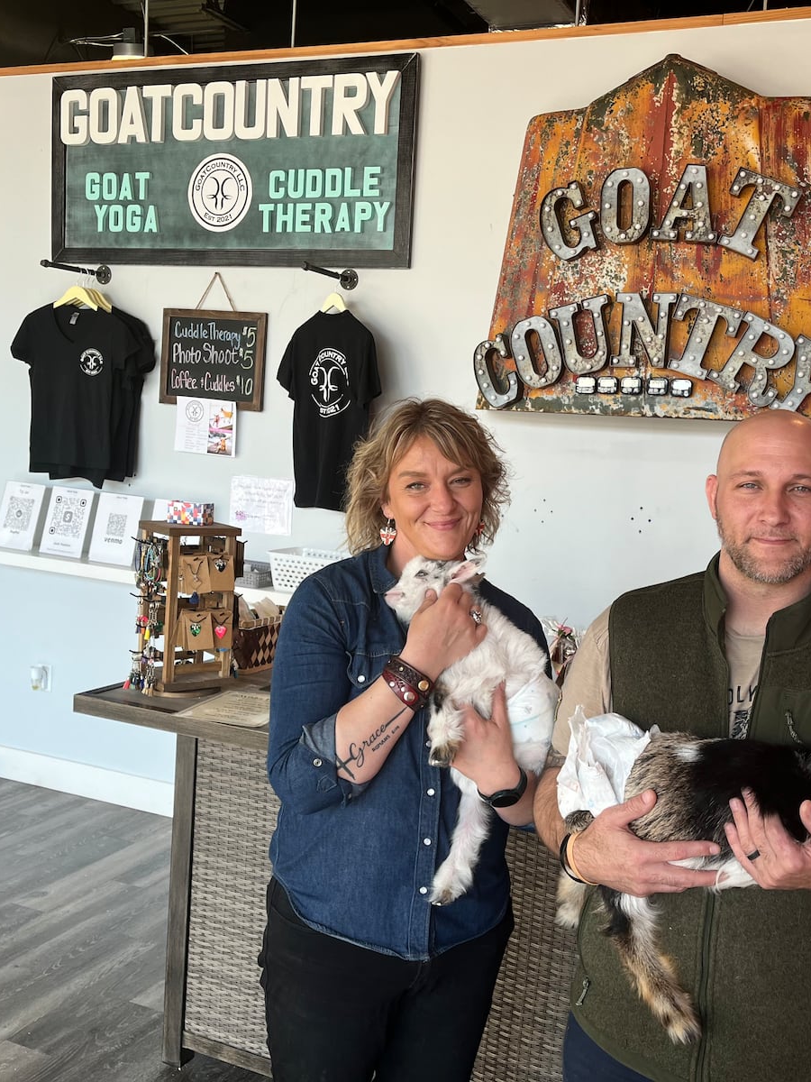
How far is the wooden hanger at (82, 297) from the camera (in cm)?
432.4
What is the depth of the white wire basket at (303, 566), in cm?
368.0
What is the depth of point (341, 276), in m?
3.984
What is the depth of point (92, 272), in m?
4.406
